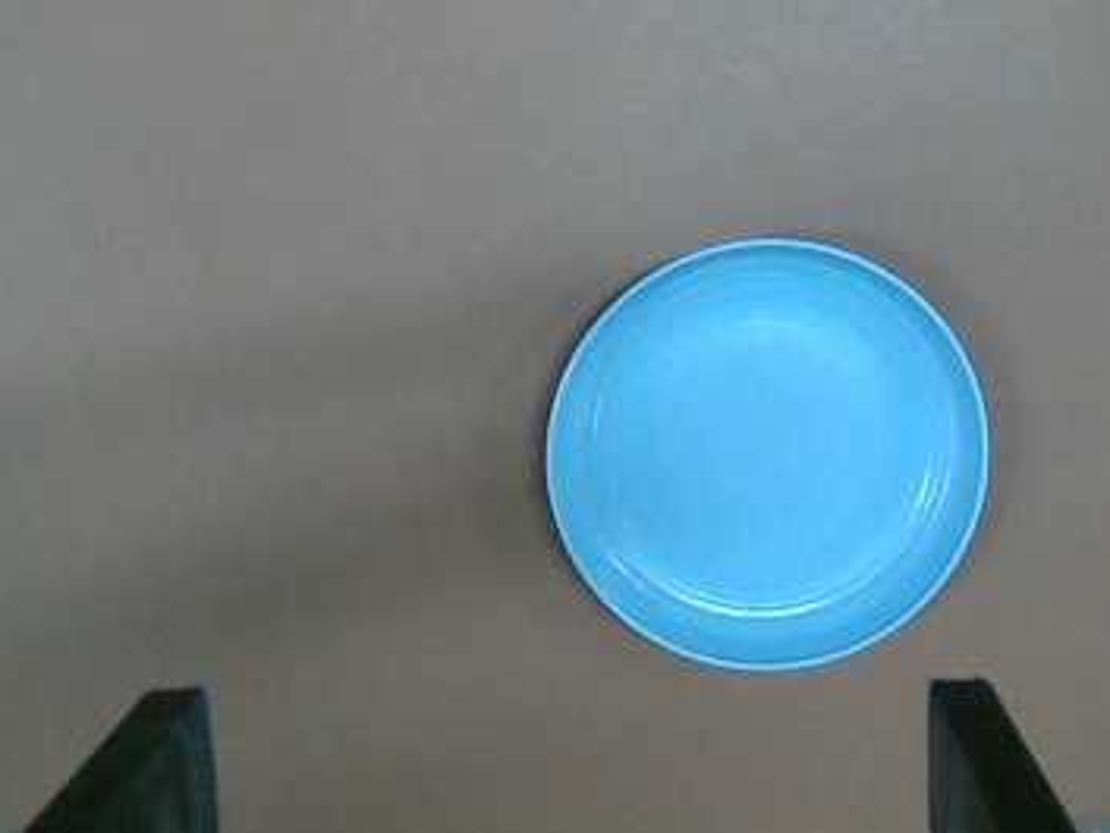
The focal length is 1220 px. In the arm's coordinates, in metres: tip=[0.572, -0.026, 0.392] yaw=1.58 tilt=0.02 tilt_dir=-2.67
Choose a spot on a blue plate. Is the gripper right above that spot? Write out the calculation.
Blue plate: at (768, 432)
Where the gripper would land: (632, 310)
Error right in the picture: about 0.061 m
Error up in the picture: about -0.060 m
Picture right, in the arm's axes = (cos(yaw), sin(yaw)) = (cos(1.58), sin(1.58)) = (-0.009, 1.000)
Picture up, in the arm's axes = (-sin(yaw), cos(yaw)) = (-1.000, -0.009)
Move = error right * picture right + error up * picture up = 0.061 * (-0.009, 1.000) + (-0.060) * (-1.000, -0.009) = (0.059, 0.062) m
Target = tip + move = (0.572, -0.026) + (0.059, 0.062) = (0.631, 0.036) m
Distance to move = sqrt(0.059^2 + 0.062^2) = 0.086 m
Lined up (within 0.02 m)? 0.086 >= 0.02, so no
